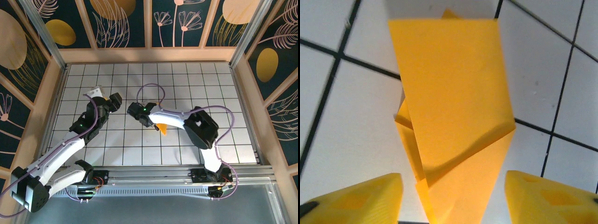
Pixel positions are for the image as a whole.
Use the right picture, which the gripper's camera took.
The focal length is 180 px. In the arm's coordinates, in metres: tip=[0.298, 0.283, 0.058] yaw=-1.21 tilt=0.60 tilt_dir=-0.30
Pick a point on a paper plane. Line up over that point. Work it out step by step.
Paper plane: pixel (453, 93)
Spot straight below the gripper: (433, 165)
Gap right in the image ≈ 0.017 m
Gap up in the image ≈ 0.049 m
Image right, in the arm's axes = (cos(yaw), sin(yaw)) = (cos(-1.21), sin(-1.21)) = (0.353, -0.936)
Image up, in the arm's axes = (-sin(yaw), cos(yaw)) = (0.936, 0.353)
Move = gap right × image right + gap up × image up = 0.017 × (0.353, -0.936) + 0.049 × (0.936, 0.353) = (0.052, 0.001) m
Goal = tip + move = (0.298, 0.283) + (0.052, 0.001) = (0.350, 0.284) m
Length of the move = √(0.052² + 0.001²) = 0.052 m
Lined up before the move (within 0.02 m)? 0.052 ≥ 0.02, so no
